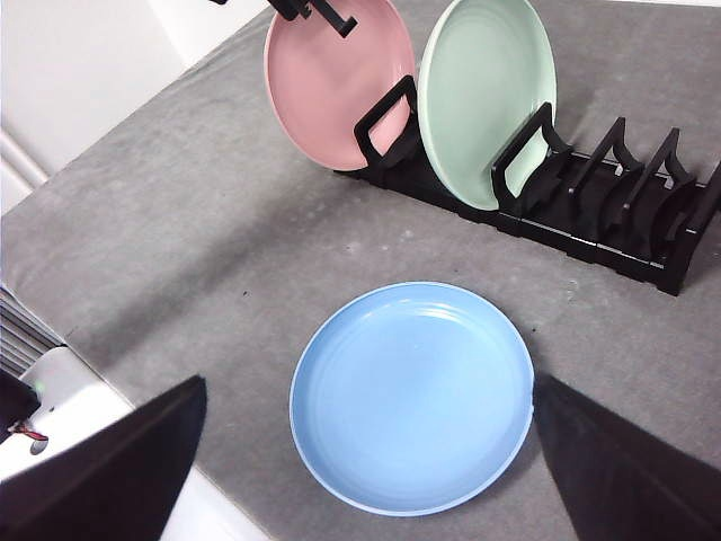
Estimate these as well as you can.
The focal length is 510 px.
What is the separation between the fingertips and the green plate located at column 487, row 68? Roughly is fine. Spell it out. Forty-three centimetres.
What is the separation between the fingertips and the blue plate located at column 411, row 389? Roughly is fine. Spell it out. Thirty-one centimetres.
